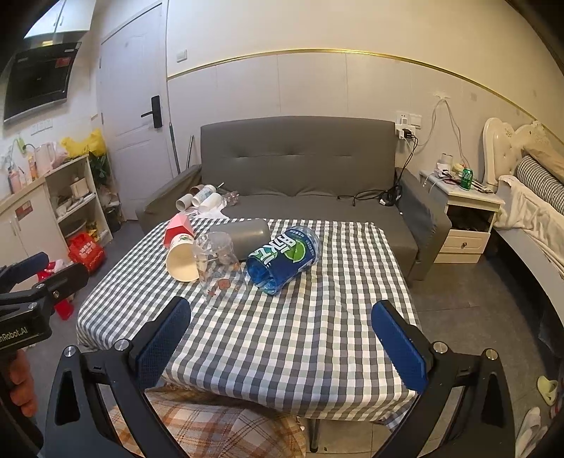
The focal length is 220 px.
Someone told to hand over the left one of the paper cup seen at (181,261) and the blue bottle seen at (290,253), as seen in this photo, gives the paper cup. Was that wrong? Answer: no
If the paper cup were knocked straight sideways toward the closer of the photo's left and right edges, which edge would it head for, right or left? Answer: left
